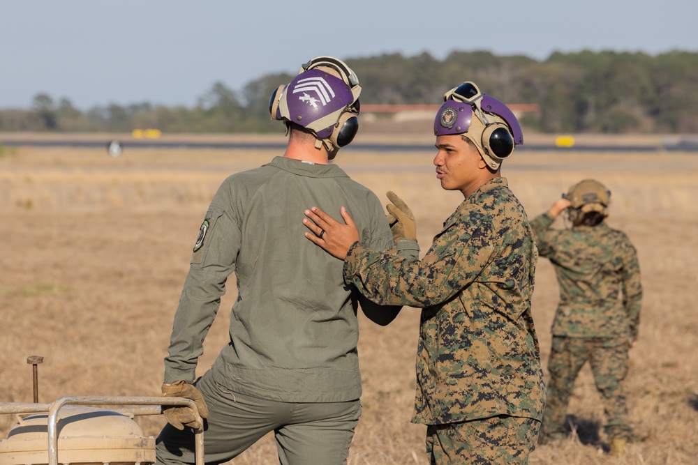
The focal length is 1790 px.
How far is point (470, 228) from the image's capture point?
7289 mm

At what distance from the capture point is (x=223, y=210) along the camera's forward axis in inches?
282

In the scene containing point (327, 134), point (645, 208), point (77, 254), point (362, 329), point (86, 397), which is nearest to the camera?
point (86, 397)

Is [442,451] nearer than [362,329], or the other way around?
[442,451]

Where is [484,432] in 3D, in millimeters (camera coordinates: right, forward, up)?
(551, 7270, -813)

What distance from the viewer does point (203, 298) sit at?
7055 millimetres

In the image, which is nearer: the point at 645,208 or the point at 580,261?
the point at 580,261

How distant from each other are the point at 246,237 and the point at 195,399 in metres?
0.69

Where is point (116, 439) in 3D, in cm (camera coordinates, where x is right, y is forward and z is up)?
(-88, 679, -79)

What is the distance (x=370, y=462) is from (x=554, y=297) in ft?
56.2

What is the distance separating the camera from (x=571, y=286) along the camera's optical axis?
1441cm

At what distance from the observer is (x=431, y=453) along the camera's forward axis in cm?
777

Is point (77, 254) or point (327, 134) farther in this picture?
point (77, 254)

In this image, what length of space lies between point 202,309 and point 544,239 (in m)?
7.65

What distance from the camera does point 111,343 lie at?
840 inches

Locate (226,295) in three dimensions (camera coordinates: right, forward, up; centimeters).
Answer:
(-197, 2887, -101)

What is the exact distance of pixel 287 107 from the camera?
7.41m

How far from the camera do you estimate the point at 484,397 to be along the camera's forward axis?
725 centimetres

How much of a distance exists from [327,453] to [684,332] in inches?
681

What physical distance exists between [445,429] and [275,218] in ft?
3.77

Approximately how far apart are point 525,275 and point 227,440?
144 cm

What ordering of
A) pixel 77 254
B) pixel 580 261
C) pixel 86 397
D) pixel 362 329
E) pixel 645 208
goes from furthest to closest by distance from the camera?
pixel 645 208 → pixel 77 254 → pixel 362 329 → pixel 580 261 → pixel 86 397

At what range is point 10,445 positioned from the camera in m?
6.66
